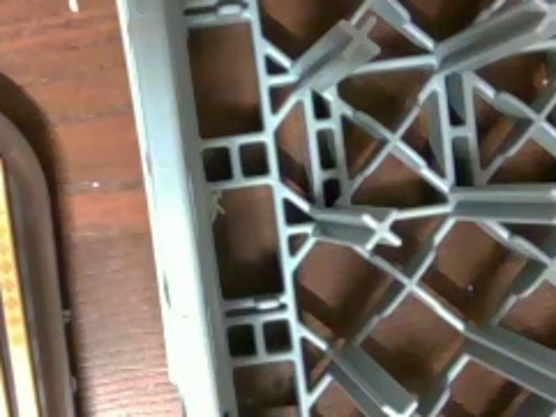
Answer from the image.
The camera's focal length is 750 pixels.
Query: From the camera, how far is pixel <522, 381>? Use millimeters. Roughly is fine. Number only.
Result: 247
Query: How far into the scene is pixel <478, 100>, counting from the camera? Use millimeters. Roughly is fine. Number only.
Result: 294
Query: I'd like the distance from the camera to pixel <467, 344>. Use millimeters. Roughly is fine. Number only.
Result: 291
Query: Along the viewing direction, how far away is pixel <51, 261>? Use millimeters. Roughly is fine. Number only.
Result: 282
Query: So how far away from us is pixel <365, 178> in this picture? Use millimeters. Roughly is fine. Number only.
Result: 287
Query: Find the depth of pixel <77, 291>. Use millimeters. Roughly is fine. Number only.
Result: 289
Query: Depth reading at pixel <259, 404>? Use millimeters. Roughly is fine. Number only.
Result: 288
